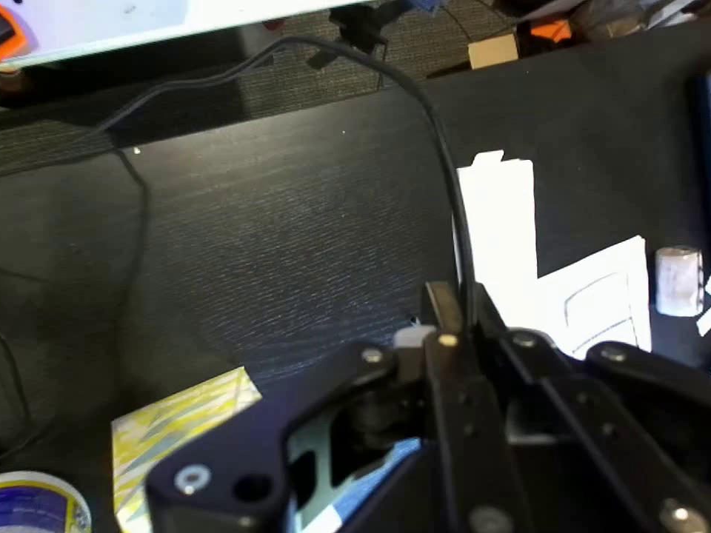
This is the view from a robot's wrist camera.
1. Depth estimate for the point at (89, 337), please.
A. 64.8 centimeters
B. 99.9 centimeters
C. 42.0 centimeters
C
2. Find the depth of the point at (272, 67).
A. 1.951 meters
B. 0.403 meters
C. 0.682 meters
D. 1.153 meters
D
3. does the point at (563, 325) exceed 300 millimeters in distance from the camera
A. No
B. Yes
B
